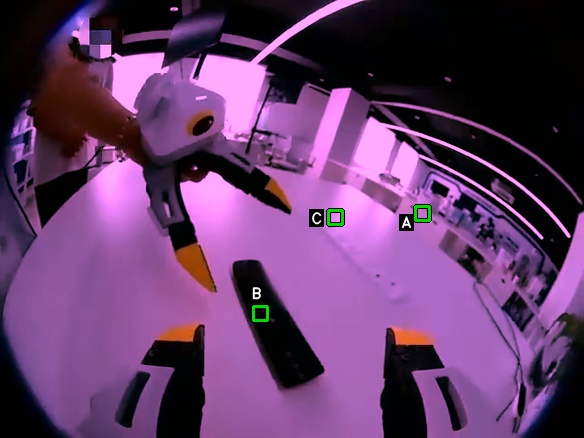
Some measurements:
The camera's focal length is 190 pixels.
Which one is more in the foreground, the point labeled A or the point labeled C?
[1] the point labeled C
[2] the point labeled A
[1] the point labeled C
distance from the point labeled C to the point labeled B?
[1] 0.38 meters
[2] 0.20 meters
[1] 0.38 meters
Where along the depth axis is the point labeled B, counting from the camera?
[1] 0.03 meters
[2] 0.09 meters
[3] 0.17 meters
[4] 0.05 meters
[3] 0.17 meters
